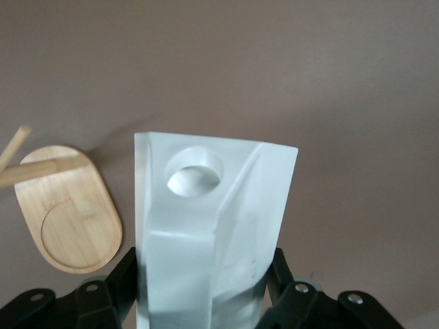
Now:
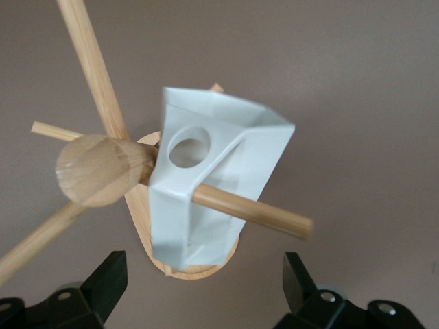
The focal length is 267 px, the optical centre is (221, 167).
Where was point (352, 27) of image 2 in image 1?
[233, 53]
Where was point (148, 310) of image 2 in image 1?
hidden
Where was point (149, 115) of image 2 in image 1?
[41, 131]
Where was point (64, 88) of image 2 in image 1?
out of view
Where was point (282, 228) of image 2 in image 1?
moved
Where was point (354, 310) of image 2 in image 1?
on the gripper
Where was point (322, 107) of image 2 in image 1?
[202, 126]
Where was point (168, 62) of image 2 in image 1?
[57, 85]
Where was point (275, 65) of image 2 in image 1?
[157, 88]
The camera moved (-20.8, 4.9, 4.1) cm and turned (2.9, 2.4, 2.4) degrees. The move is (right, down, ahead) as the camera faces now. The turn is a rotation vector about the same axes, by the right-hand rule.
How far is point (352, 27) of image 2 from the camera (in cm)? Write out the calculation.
In image 1: (233, 53)
Lens distortion: small
Without the rotation = (233, 53) rotated by (-2.9, -2.4, -2.4) degrees = (217, 69)
Disparity in x = 217 - 352 = -135 px
Pixels from centre = 217 - 221 = -4 px
Depth = (focal length * move right - pixels from centre * move ahead) / disparity = (267 * (-20.8) - (-4) * 4.1) / (-135) = (-5553.6 - (-16.4)) / (-135) = -5537.2 / (-135) = 41.0 cm
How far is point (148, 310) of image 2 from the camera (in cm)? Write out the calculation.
In image 1: hidden, so can't triangulate
Depth: about 38.7 cm
